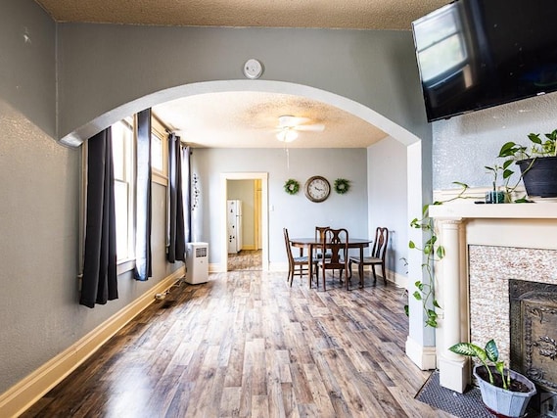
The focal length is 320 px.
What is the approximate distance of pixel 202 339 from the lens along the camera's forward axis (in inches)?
113

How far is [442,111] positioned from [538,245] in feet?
3.10

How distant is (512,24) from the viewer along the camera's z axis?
1633 millimetres

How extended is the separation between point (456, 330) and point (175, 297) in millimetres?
3482

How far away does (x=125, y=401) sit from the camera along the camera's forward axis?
1880 millimetres

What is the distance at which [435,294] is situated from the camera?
2312mm

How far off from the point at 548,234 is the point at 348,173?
188 inches

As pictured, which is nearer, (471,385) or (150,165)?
(471,385)

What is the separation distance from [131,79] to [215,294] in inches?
127

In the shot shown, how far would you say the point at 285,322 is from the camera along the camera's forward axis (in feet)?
11.0

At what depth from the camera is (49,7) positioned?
1964 mm

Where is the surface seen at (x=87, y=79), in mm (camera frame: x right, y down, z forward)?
(-1309, -885, 2115)

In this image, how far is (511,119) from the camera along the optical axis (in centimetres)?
197

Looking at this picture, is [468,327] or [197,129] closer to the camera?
[468,327]

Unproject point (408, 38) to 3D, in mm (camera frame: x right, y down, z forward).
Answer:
(949, -1248, 2356)

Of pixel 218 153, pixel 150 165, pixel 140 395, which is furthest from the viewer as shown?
pixel 218 153

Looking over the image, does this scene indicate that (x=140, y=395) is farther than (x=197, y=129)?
No

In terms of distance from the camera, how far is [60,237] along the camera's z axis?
7.06 feet

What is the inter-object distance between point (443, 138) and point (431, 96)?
1.26ft

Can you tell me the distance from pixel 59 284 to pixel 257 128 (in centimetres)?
347

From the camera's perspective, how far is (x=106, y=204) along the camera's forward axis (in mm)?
2583

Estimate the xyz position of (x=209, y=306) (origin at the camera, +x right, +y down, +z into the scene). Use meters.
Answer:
(-0.86, 1.22, 3.91)

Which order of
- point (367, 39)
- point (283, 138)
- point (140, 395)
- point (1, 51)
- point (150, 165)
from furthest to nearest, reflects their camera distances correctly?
point (283, 138) > point (150, 165) > point (367, 39) > point (140, 395) > point (1, 51)
